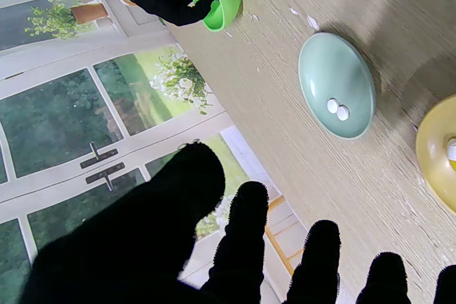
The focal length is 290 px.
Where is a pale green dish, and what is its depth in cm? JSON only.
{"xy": [334, 72], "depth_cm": 24.1}
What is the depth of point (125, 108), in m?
0.687
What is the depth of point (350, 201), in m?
0.311
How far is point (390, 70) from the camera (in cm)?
19.9
